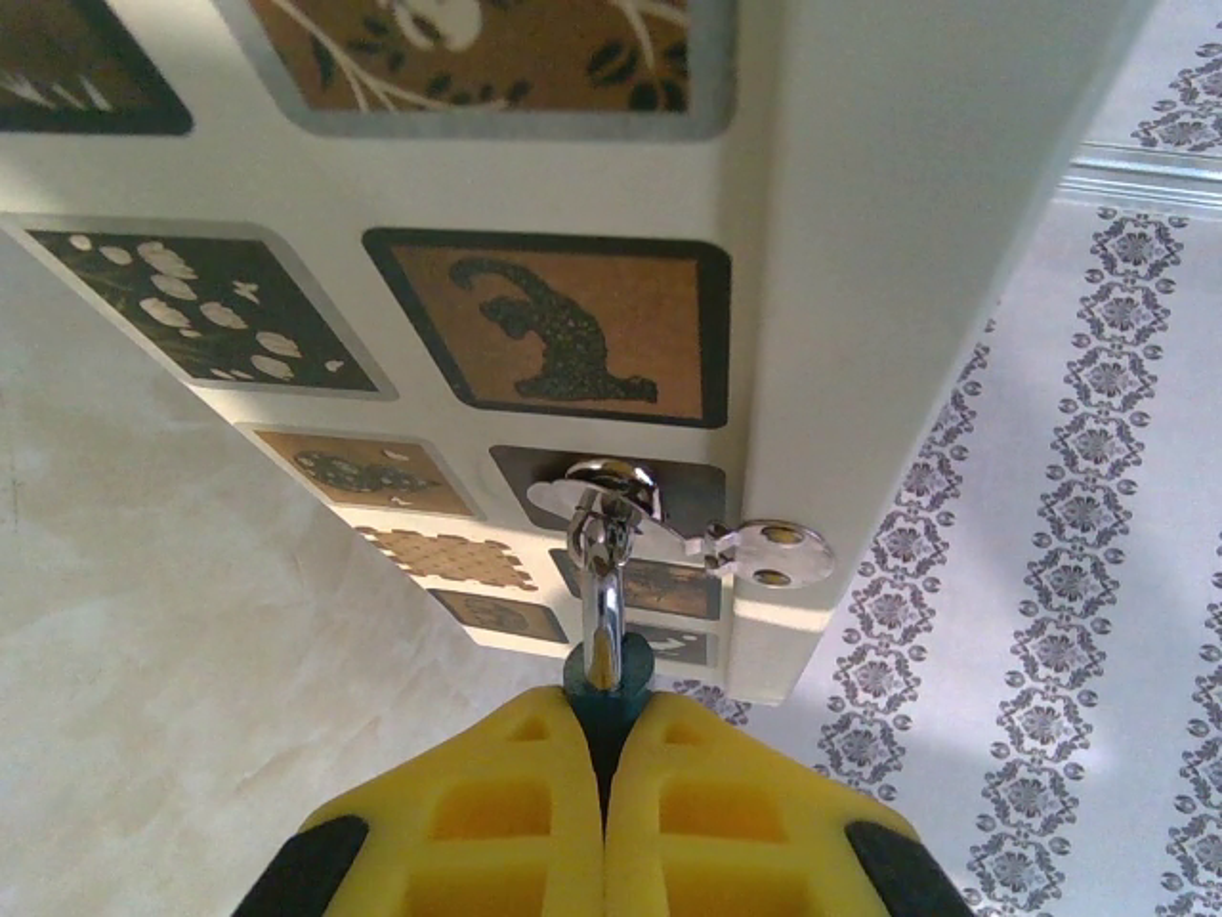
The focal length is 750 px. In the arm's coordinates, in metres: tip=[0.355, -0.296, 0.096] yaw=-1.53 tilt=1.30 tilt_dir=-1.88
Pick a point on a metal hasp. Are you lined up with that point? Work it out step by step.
Metal hasp: pixel (779, 554)
Going straight down, the gripper lands at: (90, 586)
Error right in the picture ≈ 0.025 m
Error up in the picture ≈ 0.012 m
Picture right, in the arm's axes = (cos(yaw), sin(yaw)) = (cos(-1.53), sin(-1.53)) = (0.041, -0.999)
Picture up, in the arm's axes = (-sin(yaw), cos(yaw)) = (0.999, 0.041)
Move = error right * picture right + error up * picture up = 0.025 * (0.041, -0.999) + 0.012 * (0.999, 0.041) = (0.013, -0.024) m
New position = tip + move = (0.355, -0.296) + (0.013, -0.024) = (0.368, -0.320) m
Distance to move = sqrt(0.013^2 + (-0.024)^2) = 0.027 m
Lined up (within 0.02 m)? 0.027 >= 0.02, so no
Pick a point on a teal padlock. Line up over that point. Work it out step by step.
Teal padlock: pixel (606, 709)
Going straight down, the gripper lands at: (90, 586)
Error right in the picture ≈ -0.002 m
Error up in the picture ≈ 0.011 m (as if seen from straight overhead; perspective puts the point's pixel below the landing spot)
Picture right, in the arm's axes = (cos(yaw), sin(yaw)) = (cos(-1.53), sin(-1.53)) = (0.041, -0.999)
Picture up, in the arm's axes = (-sin(yaw), cos(yaw)) = (0.999, 0.041)
Move = error right * picture right + error up * picture up = -0.002 * (0.041, -0.999) + 0.011 * (0.999, 0.041) = (0.011, 0.002) m
New position = tip + move = (0.355, -0.296) + (0.011, 0.002) = (0.366, -0.294) m
Distance to move = sqrt(0.011^2 + 0.002^2) = 0.011 m
Lined up before the move (within 0.02 m)? 0.011 < 0.02, so yes
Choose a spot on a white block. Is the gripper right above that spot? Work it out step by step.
White block: pixel (917, 287)
Going straight down, the gripper lands at: (90, 586)
Error right in the picture ≈ 0.012 m
Error up in the picture ≈ 0.062 m
Picture right, in the arm's axes = (cos(yaw), sin(yaw)) = (cos(-1.53), sin(-1.53)) = (0.041, -0.999)
Picture up, in the arm's axes = (-sin(yaw), cos(yaw)) = (0.999, 0.041)
Move = error right * picture right + error up * picture up = 0.012 * (0.041, -0.999) + 0.062 * (0.999, 0.041) = (0.062, -0.009) m
New position = tip + move = (0.355, -0.296) + (0.062, -0.009) = (0.417, -0.305) m
Distance to move = sqrt(0.062^2 + (-0.009)^2) = 0.063 m
Lined up (within 0.02 m)? 0.063 >= 0.02, so no
